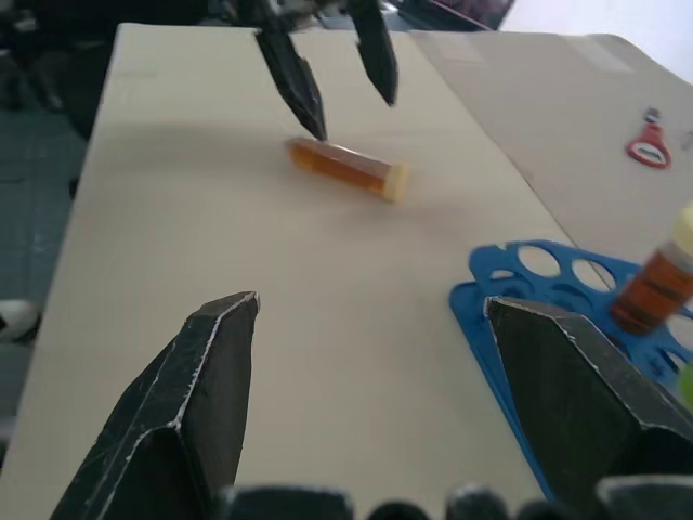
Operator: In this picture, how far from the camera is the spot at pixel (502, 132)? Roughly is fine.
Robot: 49 cm
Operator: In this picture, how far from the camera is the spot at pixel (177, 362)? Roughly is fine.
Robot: 7 cm
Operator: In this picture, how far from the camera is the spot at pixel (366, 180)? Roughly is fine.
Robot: 36 cm
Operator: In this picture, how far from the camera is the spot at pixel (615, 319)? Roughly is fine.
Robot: 25 cm
